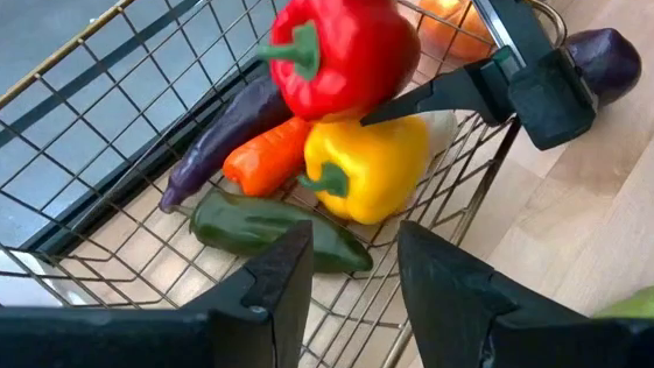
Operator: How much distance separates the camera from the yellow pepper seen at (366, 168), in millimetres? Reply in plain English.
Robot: In this image, the depth of the yellow pepper seen at (366, 168) is roughly 233mm.
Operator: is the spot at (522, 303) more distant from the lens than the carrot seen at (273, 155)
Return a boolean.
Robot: False
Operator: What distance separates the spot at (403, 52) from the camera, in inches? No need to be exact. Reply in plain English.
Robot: The spot at (403, 52) has a depth from the camera of 8in.
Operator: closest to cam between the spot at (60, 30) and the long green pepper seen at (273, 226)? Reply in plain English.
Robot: When the spot at (60, 30) and the long green pepper seen at (273, 226) are compared by distance to the camera, the closer is the long green pepper seen at (273, 226).
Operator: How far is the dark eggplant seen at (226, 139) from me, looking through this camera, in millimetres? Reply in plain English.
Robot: The dark eggplant seen at (226, 139) sits 285mm from the camera.
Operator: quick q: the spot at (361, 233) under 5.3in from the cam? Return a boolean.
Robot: False
